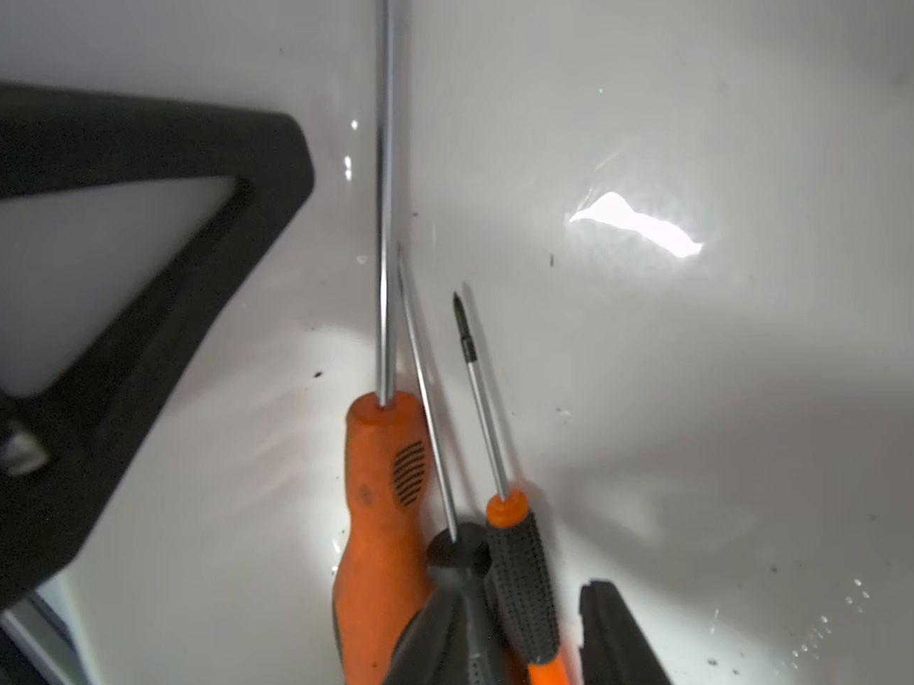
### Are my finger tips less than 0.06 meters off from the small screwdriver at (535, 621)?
yes

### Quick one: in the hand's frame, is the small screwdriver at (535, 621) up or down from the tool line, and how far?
0.028 meters down

